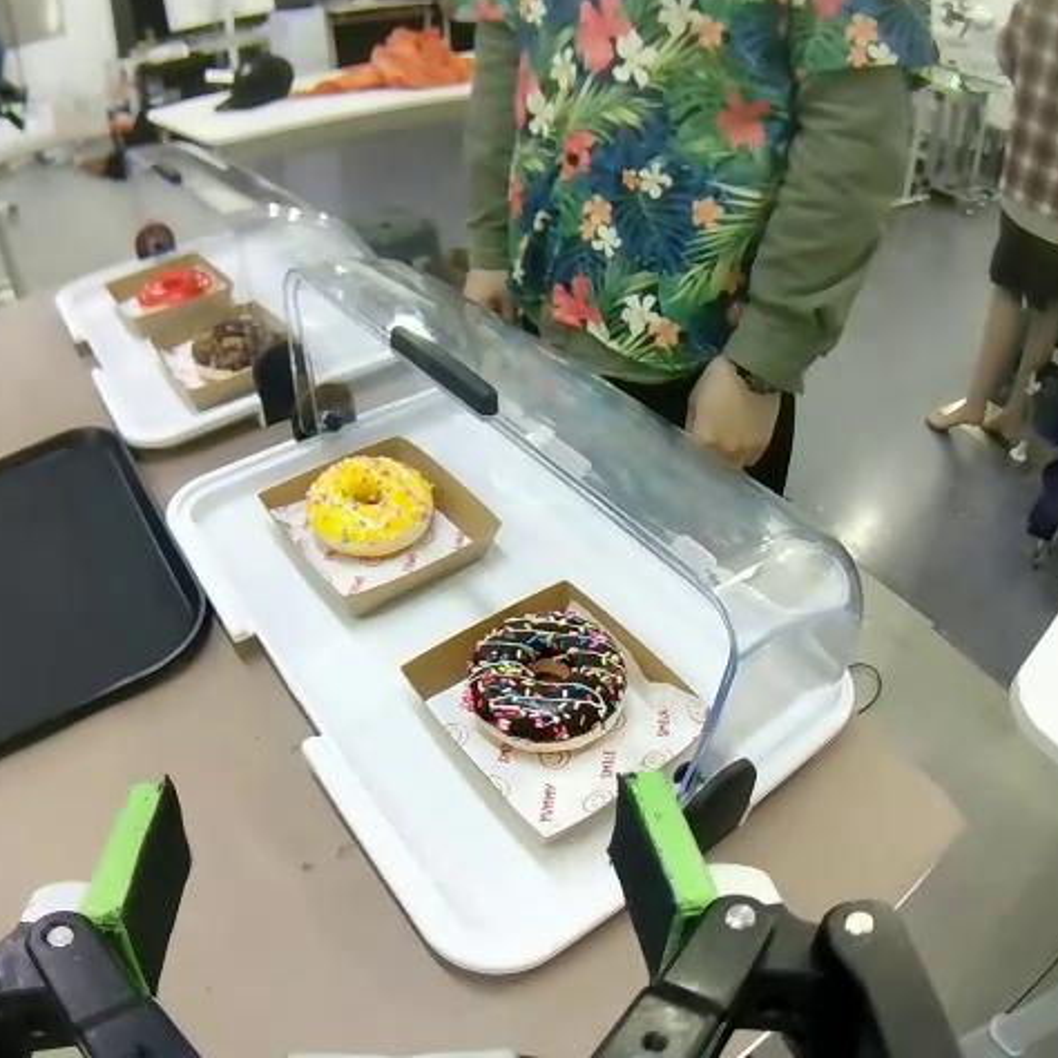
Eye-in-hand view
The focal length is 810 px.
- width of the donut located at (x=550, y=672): 9 centimeters
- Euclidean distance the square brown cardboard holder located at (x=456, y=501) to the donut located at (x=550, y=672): 19 centimeters
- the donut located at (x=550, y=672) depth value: 46 centimeters
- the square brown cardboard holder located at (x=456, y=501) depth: 61 centimeters
